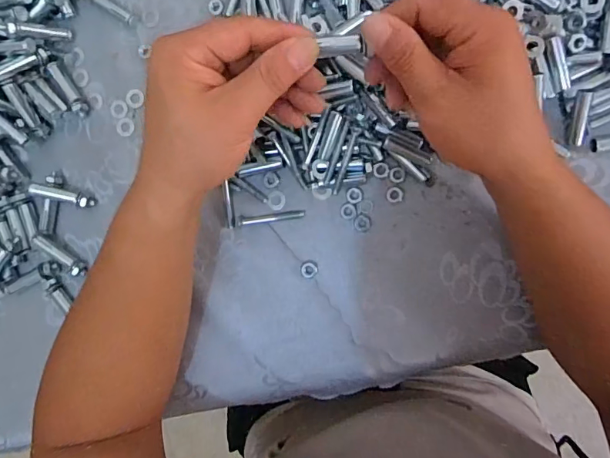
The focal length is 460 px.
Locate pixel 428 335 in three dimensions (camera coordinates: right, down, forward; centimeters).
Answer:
(10.2, 8.7, 37.8)

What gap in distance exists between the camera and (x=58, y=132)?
41.8 cm

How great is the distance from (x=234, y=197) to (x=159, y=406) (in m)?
0.179

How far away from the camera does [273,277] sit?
391 mm

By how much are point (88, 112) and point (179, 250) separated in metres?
0.188

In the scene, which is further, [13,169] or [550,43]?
[13,169]

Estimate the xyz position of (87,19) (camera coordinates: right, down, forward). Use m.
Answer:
(-0.192, -0.185, 0.405)

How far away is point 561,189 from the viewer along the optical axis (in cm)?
27.2

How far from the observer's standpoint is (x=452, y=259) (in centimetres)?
37.3

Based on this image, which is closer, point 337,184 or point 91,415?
point 91,415

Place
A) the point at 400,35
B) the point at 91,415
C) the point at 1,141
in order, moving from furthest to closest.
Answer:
1. the point at 1,141
2. the point at 91,415
3. the point at 400,35

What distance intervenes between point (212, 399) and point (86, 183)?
222 millimetres

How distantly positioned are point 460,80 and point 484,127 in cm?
2.9

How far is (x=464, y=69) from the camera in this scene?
252 millimetres

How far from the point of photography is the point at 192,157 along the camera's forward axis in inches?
10.49

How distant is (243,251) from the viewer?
1.289ft

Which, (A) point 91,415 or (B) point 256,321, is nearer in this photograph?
(A) point 91,415

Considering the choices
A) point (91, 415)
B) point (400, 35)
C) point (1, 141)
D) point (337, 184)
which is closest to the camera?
point (400, 35)

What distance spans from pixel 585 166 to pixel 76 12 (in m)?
0.448

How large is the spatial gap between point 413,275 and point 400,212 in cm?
5.3

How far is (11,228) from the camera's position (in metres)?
0.410

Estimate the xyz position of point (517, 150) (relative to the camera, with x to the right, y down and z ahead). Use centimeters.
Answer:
(11.9, -4.4, 25.6)

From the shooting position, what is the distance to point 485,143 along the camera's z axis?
0.843 feet
